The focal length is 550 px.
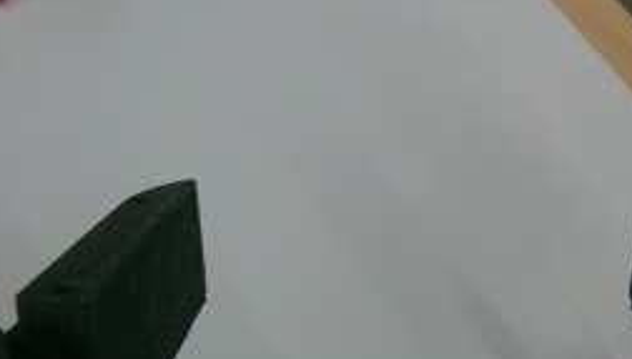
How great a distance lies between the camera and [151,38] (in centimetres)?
31.5

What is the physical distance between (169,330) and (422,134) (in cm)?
25.5

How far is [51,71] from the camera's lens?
0.30 metres

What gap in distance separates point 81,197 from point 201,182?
0.06 meters

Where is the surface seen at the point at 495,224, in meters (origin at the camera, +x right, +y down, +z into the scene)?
(0.103, 0.026, 0.303)

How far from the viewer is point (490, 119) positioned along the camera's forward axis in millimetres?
333

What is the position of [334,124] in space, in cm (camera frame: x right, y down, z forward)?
(1.2, -3.2, 31.3)

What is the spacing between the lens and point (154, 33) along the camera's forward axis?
1.039 ft

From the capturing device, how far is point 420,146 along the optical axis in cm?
31.6

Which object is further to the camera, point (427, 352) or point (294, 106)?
point (294, 106)

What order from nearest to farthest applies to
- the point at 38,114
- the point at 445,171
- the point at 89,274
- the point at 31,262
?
1. the point at 89,274
2. the point at 31,262
3. the point at 38,114
4. the point at 445,171

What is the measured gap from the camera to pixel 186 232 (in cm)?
9.1

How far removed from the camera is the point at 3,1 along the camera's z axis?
1.012 ft

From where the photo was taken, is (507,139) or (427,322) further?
(507,139)

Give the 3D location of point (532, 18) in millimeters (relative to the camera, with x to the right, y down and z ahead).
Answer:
(157, -116, 378)

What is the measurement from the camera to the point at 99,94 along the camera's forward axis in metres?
0.29

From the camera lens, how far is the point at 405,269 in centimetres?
28.3

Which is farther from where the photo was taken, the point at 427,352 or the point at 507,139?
the point at 507,139

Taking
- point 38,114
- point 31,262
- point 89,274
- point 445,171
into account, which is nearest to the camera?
point 89,274

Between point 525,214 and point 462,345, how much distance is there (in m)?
0.09

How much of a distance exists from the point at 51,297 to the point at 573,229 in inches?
12.08

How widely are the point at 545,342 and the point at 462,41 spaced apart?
0.20 metres

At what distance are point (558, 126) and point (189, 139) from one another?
0.23 meters
